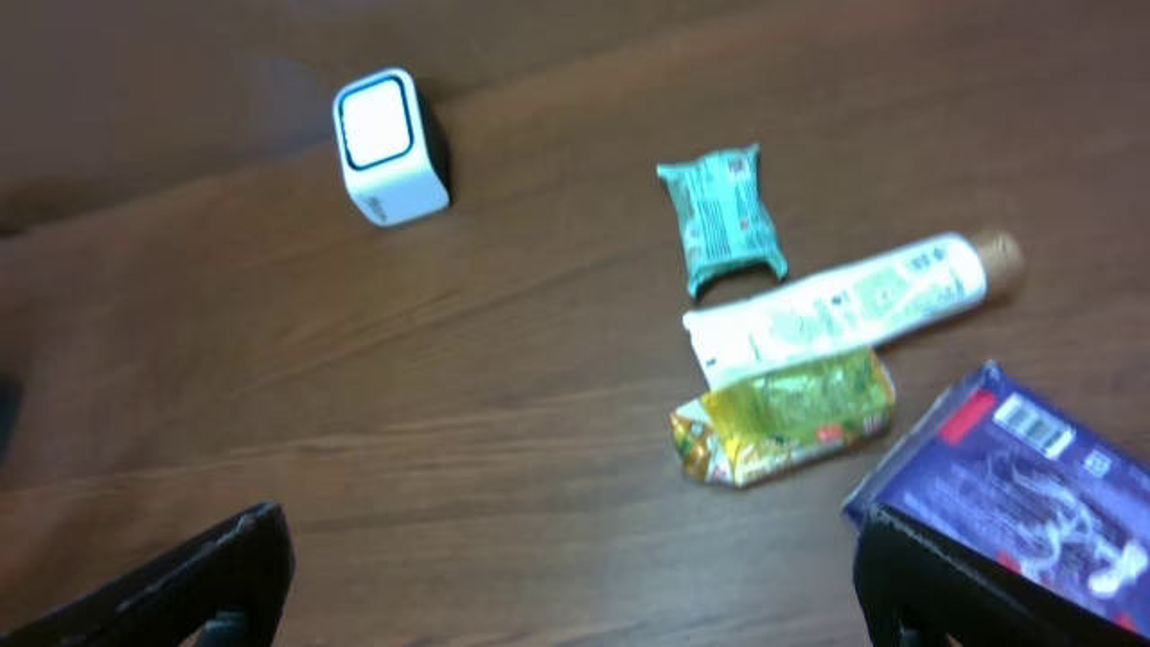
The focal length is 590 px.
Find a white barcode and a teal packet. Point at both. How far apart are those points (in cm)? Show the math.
White barcode: at (1019, 416), depth ≈ 31.0 cm
Teal packet: at (728, 234), depth ≈ 44.9 cm
Difference in the image plane ≈ 16.7 cm
Depth difference = 44.9 - 31.0 = 13.9 cm
Total distance = sqrt(difference in the image plane^2 + depth difference^2) = sqrt(16.7^2 + 13.9^2) = 21.7 cm
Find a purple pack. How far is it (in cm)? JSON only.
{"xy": [999, 469], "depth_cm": 30.0}
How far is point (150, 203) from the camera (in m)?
0.755
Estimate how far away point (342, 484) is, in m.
0.491
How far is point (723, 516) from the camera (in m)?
0.389
